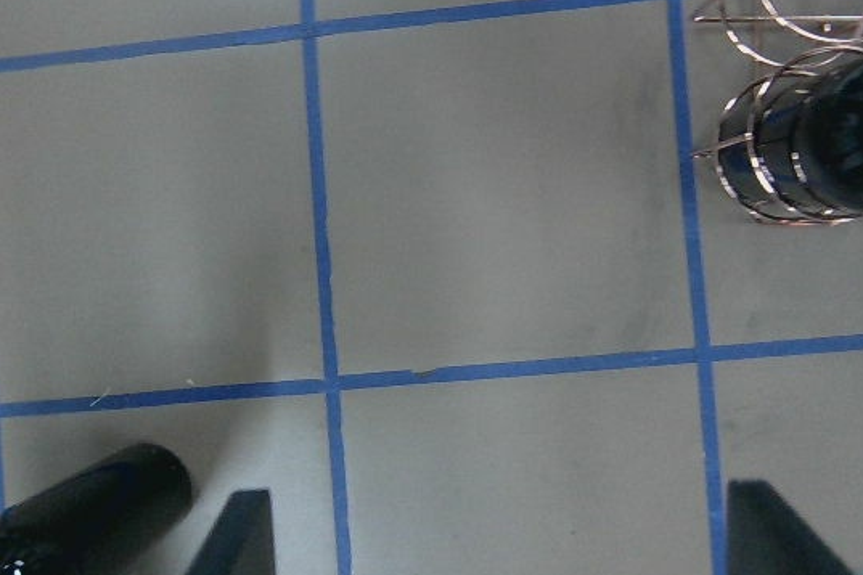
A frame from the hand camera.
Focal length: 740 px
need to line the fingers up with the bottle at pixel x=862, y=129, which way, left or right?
Right
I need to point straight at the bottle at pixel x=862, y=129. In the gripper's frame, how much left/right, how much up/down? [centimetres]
Right: 16.3 centimetres, up: 8.5 centimetres
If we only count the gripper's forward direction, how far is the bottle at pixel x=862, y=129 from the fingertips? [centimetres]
15.5 centimetres
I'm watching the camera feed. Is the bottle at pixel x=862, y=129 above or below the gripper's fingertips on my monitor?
Above
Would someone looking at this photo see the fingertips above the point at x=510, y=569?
Yes
